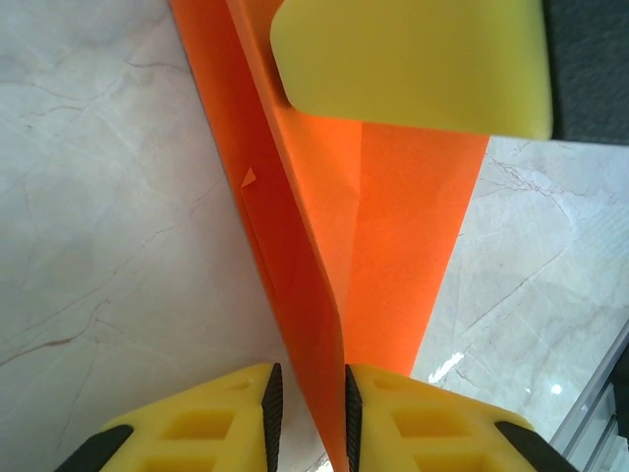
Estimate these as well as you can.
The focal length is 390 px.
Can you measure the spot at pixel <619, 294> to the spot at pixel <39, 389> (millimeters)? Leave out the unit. 346
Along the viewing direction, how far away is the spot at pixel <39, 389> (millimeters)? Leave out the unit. 69
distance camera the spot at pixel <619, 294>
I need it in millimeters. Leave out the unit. 279
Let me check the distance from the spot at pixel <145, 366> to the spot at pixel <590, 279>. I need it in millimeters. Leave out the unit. 265
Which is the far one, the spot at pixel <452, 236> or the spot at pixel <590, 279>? spot at pixel <590, 279>
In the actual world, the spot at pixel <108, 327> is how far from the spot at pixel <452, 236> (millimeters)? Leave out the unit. 115
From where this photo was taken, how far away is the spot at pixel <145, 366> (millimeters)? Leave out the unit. 80
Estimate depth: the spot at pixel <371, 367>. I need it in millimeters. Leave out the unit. 85
